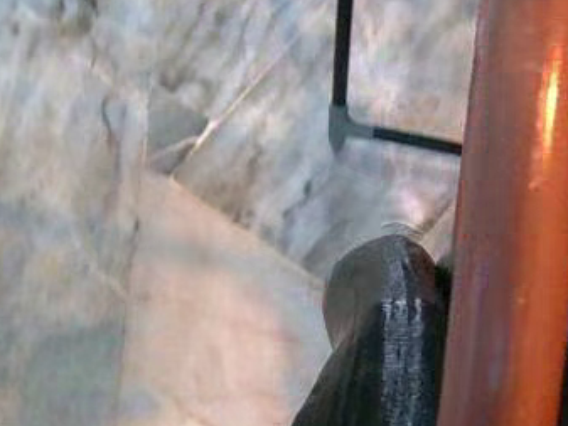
1. How far from the camera would you say the point at [110, 381] is? (Unit: inches) Number only.
30.7
2. The point at [58, 189] — depth? (Unit: inches) Number only.
34.3
3. For this image, is the point at [182, 111] less than 20 inches away from the camera? Write 1 for yes and 0 for no.
0
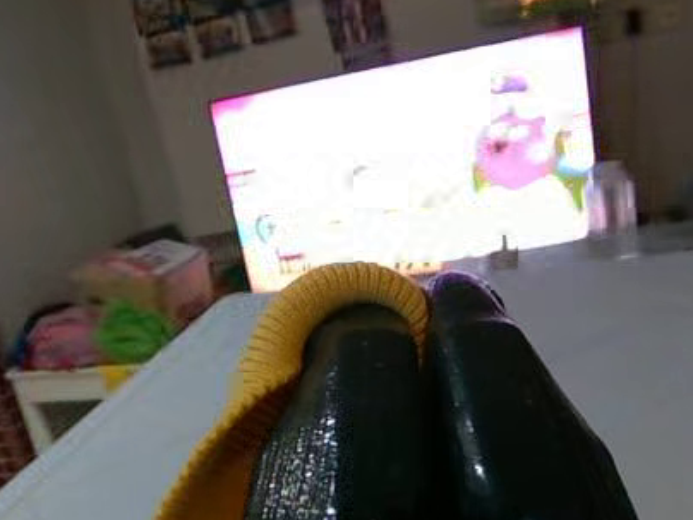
4. How far from the camera would you say the point at [24, 500] is? (Unit: inches) Number only.
19.7
5. The point at [439, 340] — depth? (Unit: inches) Number only.
3.0
6. For this image, is the point at [256, 441] less than 2 inches away from the camera? Write 1 for yes and 0 for no.
0
